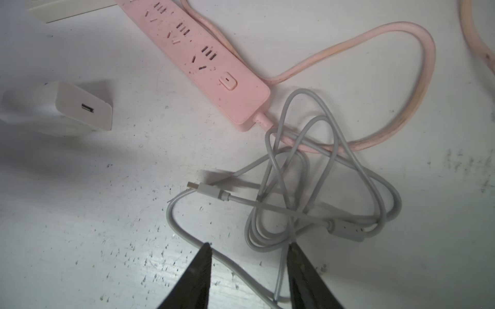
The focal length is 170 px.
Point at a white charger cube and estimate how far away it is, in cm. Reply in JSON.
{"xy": [54, 108], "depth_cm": 14.9}
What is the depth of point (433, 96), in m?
0.17
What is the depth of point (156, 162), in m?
0.18
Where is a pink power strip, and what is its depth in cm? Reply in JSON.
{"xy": [227, 82], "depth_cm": 15.9}
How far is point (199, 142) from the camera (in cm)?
18.2
